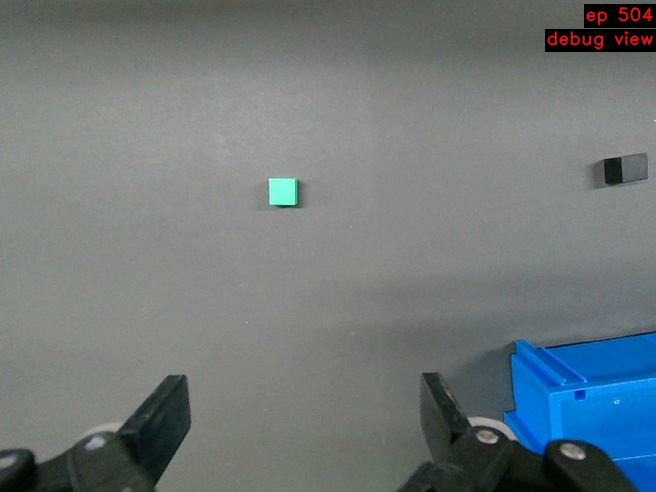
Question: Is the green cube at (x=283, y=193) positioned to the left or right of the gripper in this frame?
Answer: left

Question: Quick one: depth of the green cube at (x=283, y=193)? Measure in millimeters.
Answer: 544

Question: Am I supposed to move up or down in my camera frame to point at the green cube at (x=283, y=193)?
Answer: up

